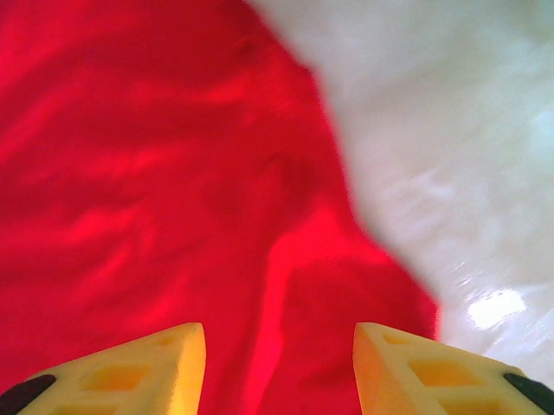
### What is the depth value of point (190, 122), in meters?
0.163 meters.

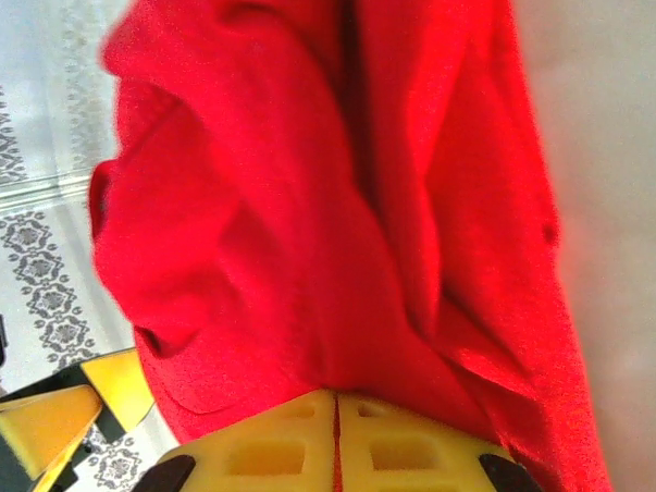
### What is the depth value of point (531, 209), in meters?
0.060 meters.

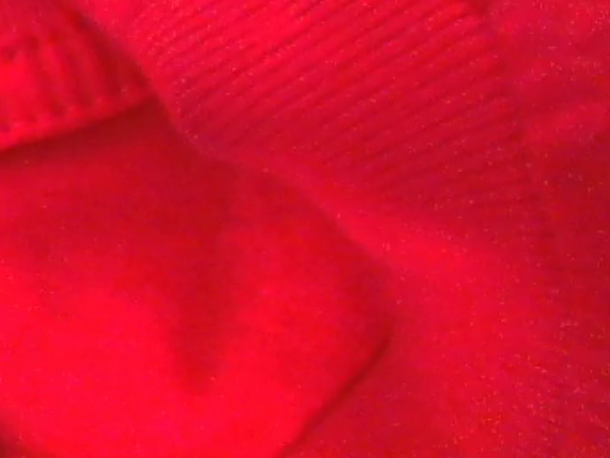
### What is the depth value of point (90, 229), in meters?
0.075 meters.

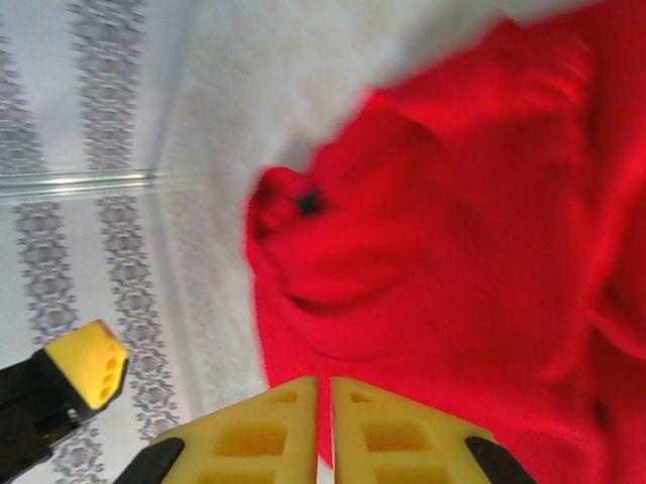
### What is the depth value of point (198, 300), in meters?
0.588 meters.

